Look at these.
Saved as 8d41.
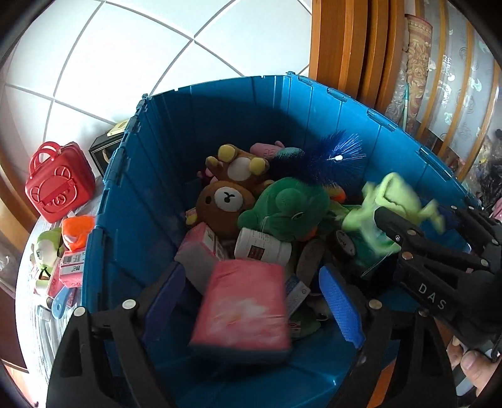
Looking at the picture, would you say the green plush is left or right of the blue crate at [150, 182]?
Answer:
Right.
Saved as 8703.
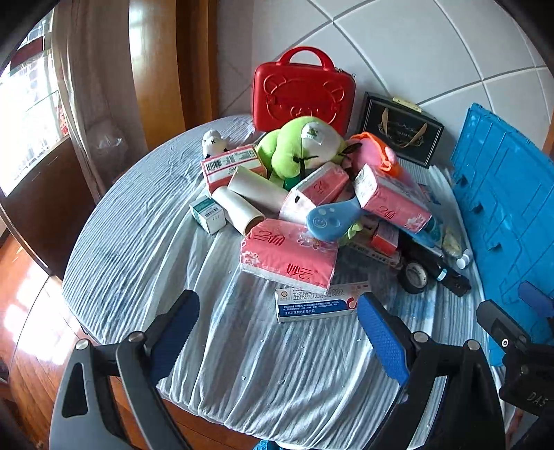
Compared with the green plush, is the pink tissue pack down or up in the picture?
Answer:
Down.
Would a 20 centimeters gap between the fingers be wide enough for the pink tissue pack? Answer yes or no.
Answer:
Yes.
